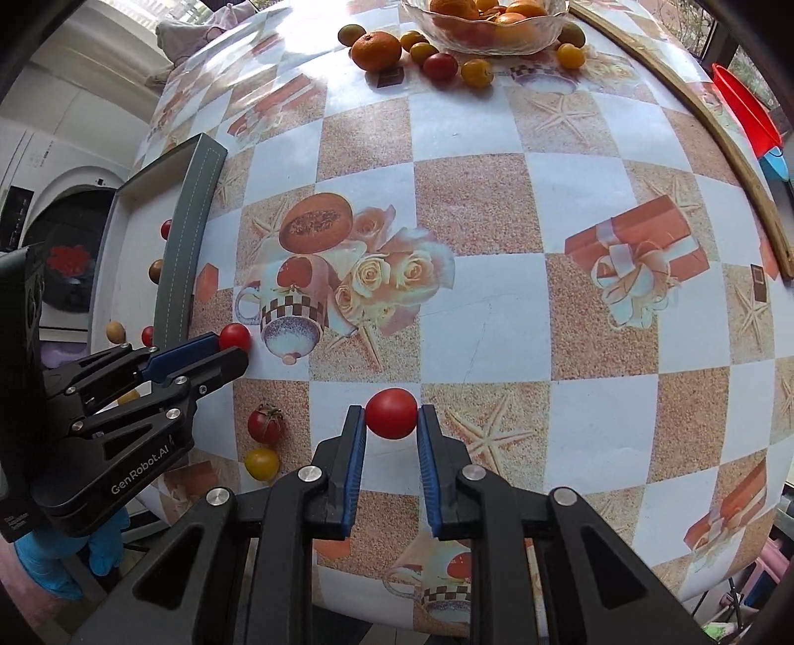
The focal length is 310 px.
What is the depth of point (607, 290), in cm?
12.5
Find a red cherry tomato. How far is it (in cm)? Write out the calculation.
Pixel: (390, 413)
Endpoints: (391, 388), (391, 438)
Span in pixels = 438 - 388 = 50 px
Physical span ~ 2.1 cm
Distance from the camera = focal length * physical span / span in pixels = 310 * 2.1 / 50 = 13.0 cm
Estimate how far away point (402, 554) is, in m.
0.146
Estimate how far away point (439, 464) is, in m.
0.081
